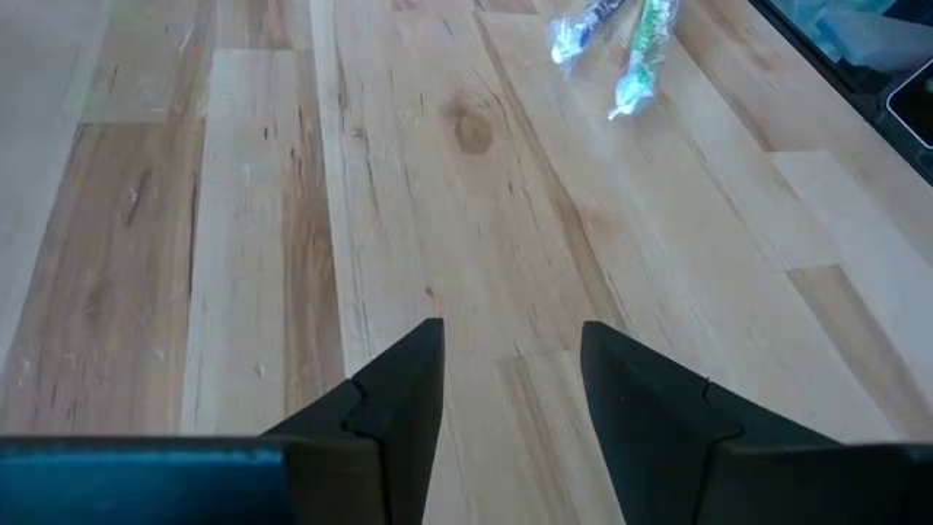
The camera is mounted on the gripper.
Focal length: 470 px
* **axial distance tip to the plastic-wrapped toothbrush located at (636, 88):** 14.3 centimetres
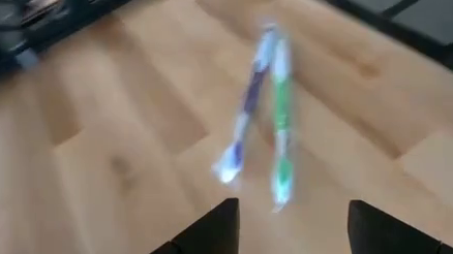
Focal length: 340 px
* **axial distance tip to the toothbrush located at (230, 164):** 13.6 centimetres
